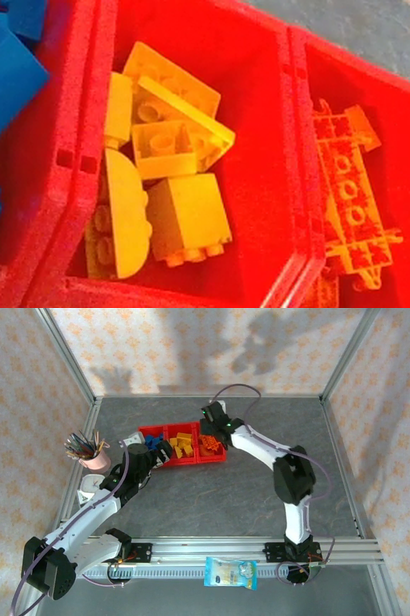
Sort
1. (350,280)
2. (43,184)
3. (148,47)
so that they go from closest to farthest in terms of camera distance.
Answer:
(43,184)
(148,47)
(350,280)

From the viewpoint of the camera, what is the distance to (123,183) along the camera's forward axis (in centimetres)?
27.9

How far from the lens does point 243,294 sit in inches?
11.39

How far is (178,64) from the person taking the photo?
1.154ft

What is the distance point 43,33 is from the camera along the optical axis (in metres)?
0.280

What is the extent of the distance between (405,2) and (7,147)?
0.489 m

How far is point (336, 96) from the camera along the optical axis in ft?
1.261

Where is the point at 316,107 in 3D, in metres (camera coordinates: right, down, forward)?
(0.076, -0.032, 0.388)

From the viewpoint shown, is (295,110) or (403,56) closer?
(295,110)

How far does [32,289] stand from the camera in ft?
0.736

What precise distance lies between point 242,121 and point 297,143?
0.138 feet

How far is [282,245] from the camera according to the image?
277 millimetres

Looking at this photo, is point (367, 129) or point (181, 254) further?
point (367, 129)

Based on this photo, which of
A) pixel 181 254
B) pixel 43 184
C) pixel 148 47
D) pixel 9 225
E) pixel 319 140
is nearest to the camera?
pixel 43 184

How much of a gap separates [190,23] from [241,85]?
5.1cm

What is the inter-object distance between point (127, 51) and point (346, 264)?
0.597 ft

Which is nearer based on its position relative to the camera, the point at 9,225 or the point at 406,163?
the point at 9,225

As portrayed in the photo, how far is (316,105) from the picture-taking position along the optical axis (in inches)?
15.25

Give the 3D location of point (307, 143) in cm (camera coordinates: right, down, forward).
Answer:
(5.4, -0.6, 30.2)

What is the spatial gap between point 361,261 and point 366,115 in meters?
0.102

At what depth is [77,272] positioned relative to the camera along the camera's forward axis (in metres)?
0.280

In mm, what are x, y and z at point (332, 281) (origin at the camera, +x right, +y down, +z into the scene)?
(79, 79, 365)

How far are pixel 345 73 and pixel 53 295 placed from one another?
0.228 metres
